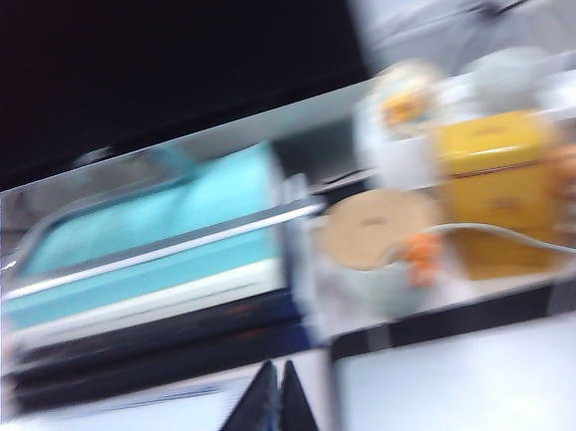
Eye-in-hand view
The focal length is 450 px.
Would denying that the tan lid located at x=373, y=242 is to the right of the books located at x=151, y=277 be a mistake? yes
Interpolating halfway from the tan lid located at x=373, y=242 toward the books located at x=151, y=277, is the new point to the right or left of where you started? left
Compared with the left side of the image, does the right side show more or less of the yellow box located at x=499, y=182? more
